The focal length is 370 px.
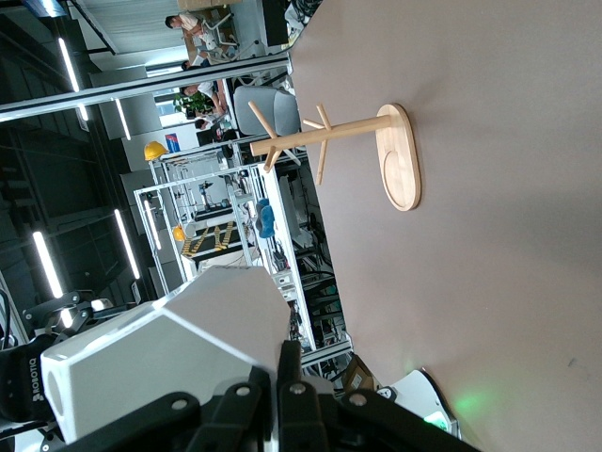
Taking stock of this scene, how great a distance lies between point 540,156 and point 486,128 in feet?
0.312

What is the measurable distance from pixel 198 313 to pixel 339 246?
1.272 metres

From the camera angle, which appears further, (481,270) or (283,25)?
(283,25)

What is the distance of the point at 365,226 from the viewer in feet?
3.544

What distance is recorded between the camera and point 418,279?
83.2 cm

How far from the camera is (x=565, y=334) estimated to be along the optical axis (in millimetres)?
466

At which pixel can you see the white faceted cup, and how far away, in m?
(170, 353), 0.171 m

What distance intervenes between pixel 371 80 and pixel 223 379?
0.762m

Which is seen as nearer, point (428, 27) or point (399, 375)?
point (428, 27)

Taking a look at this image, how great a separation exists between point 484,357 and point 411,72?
53.0 centimetres

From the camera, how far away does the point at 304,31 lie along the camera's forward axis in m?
1.154

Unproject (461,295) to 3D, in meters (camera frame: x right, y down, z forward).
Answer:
(0.295, 0.126, 0.677)

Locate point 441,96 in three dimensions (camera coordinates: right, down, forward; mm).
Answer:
(223, -211, 584)

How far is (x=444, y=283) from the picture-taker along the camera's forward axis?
28.59 inches

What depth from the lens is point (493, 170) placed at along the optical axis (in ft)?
1.697

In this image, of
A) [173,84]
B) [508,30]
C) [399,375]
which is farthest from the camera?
[173,84]

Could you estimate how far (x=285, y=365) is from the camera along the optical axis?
136mm

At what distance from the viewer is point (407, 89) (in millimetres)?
675
